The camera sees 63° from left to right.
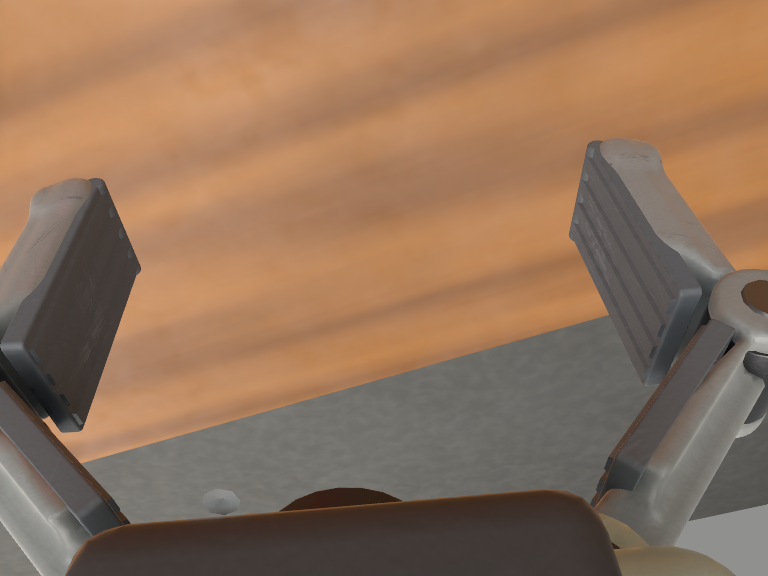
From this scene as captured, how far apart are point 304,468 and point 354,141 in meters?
1.876

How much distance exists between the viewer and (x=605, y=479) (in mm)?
83

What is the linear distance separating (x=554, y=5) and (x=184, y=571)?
0.227 m

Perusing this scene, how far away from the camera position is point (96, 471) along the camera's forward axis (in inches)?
75.95

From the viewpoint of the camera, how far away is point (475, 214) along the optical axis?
280 millimetres

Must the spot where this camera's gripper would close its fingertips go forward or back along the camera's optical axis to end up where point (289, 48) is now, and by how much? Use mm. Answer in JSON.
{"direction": "forward", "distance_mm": 87}

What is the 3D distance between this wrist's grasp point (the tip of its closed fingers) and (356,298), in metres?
0.178

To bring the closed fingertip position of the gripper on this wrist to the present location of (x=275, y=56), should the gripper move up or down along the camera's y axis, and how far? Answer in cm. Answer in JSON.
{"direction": "up", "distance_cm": 6.4}

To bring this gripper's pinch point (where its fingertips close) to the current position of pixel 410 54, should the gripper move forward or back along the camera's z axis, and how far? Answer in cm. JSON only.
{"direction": "forward", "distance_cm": 9.2}

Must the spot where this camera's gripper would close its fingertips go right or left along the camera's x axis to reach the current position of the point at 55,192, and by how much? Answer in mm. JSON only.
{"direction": "left", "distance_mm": 55}

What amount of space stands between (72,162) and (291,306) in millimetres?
116

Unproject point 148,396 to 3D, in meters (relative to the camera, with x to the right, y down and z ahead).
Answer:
(-0.132, 0.061, 0.355)

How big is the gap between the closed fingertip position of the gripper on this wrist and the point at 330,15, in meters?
0.110

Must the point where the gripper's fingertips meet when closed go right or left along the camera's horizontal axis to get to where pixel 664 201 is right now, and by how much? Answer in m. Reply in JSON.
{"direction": "right", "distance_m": 0.056}

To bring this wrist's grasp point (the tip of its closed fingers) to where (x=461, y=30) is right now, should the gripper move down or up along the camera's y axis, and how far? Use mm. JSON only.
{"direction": "up", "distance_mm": 73}

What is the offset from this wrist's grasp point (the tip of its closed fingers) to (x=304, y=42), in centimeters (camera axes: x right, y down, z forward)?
(-2.1, -6.8, 8.6)

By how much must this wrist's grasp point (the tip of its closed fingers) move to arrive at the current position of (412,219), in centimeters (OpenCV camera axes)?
(1.9, -1.3, 14.4)

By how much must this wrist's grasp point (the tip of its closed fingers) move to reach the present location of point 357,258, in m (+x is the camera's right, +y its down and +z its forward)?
(-0.005, 0.004, 0.158)

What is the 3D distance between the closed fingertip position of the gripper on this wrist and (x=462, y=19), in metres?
0.118

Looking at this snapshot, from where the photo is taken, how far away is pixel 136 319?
0.311 meters
